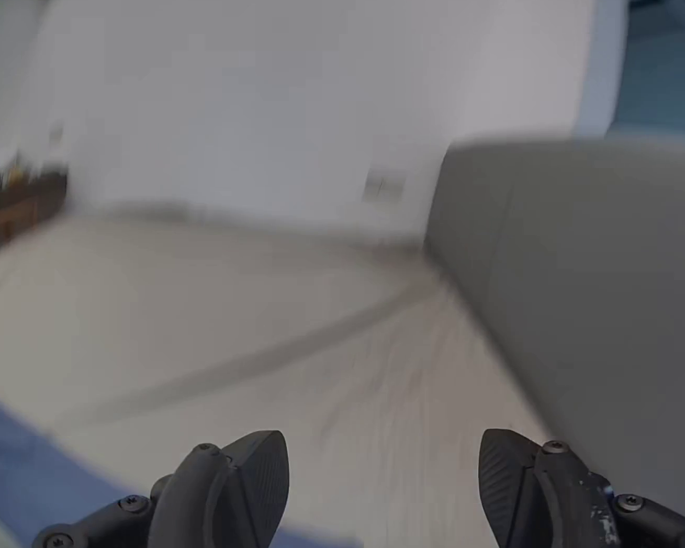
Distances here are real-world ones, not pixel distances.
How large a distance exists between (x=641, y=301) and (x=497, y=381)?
34.9 centimetres

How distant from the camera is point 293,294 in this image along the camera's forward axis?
31.34 inches

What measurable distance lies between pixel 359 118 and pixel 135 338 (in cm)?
121.9

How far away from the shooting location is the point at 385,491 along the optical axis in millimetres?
301

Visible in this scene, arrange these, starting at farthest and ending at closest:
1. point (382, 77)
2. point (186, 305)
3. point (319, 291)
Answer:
1. point (382, 77)
2. point (319, 291)
3. point (186, 305)

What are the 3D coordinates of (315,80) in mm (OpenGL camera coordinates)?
(-155, 887, -1199)

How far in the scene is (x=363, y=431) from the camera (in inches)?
15.66

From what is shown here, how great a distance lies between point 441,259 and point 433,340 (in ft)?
1.64

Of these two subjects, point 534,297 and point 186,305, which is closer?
point 534,297

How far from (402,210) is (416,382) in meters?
1.03

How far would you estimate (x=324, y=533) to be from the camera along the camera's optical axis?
24.5cm

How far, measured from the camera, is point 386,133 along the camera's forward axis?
127.7 cm

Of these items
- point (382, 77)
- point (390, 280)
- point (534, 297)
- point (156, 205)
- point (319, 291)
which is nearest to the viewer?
point (534, 297)

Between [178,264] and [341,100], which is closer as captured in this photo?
[178,264]

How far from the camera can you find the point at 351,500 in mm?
289

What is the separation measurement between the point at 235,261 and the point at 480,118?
1.07 m

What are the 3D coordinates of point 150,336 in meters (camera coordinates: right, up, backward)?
(-0.398, -0.116, -0.526)

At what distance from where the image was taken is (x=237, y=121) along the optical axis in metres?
1.27

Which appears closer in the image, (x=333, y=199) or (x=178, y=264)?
(x=178, y=264)

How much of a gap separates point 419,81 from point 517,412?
137.6cm

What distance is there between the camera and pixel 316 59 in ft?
3.81

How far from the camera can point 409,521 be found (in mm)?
262

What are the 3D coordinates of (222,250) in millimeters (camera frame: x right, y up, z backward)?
(-438, 89, -1041)
